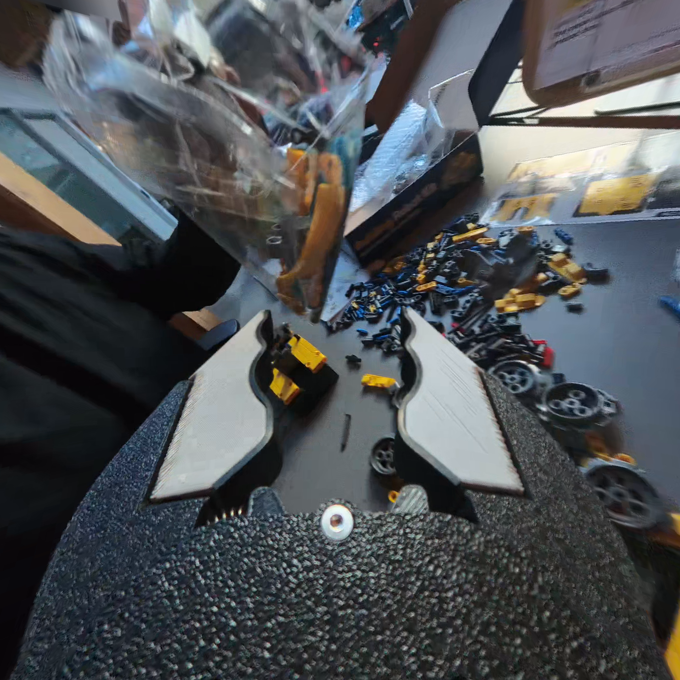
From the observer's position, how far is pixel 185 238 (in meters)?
0.39

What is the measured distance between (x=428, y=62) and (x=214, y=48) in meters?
0.65

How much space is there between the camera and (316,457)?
29.2cm

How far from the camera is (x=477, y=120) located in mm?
382

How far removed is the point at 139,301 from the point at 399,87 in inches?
25.49

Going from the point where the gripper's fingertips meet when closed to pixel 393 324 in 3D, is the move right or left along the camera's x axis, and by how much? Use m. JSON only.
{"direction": "right", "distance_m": 0.064}

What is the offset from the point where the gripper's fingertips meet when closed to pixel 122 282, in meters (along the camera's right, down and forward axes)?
(-0.313, -0.068, 0.258)

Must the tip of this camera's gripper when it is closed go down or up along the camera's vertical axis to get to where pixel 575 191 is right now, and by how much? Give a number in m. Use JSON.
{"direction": "up", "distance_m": 0.147}

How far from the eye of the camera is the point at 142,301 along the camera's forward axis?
437mm

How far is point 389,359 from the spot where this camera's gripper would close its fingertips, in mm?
174

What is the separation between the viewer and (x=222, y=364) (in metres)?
0.10

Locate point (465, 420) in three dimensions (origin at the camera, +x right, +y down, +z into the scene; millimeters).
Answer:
(34, 22, 77)

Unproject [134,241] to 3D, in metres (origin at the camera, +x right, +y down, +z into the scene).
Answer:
(-0.324, -0.155, 0.449)

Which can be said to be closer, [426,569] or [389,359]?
[426,569]

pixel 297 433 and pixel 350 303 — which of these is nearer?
pixel 297 433

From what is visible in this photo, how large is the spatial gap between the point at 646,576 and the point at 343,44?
26.8 centimetres

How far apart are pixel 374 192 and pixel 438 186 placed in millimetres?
166

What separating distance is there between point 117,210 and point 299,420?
16.875ft

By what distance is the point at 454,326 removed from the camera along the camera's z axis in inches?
11.36

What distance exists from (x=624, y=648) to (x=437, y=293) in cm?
30.8

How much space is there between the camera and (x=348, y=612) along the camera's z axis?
0.04 m

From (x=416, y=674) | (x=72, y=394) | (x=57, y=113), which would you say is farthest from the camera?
(x=57, y=113)

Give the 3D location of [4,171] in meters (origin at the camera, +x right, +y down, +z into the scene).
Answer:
(-0.930, -0.466, 0.790)

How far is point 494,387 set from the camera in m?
0.09

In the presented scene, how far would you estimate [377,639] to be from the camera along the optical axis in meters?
0.04

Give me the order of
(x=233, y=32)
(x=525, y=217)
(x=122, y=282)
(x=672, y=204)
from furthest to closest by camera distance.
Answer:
(x=122, y=282) → (x=525, y=217) → (x=672, y=204) → (x=233, y=32)

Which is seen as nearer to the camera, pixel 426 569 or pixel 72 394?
pixel 426 569
